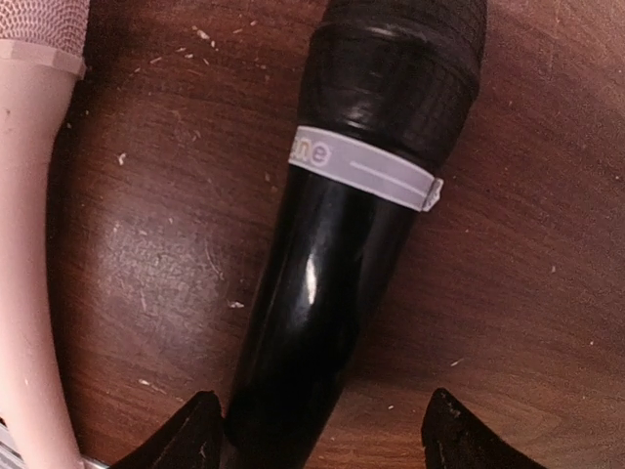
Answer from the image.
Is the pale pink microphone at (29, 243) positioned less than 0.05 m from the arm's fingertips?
No
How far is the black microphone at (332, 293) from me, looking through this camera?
Looks like 0.075 m.
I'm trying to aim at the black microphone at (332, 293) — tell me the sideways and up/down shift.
0.002 m right and 0.044 m up, roughly.
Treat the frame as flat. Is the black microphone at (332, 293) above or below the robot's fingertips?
The black microphone at (332, 293) appears above the robot's fingertips in the frame.
